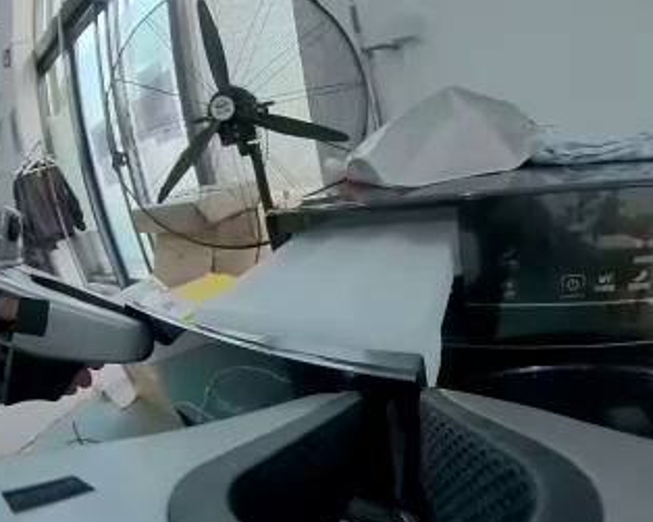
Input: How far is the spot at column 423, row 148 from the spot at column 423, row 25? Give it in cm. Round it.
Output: 78 cm
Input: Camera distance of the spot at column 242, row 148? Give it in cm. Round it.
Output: 89 cm
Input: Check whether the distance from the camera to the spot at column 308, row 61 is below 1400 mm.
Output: Yes
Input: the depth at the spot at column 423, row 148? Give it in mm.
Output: 261 mm
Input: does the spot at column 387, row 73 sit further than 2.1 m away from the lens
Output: No
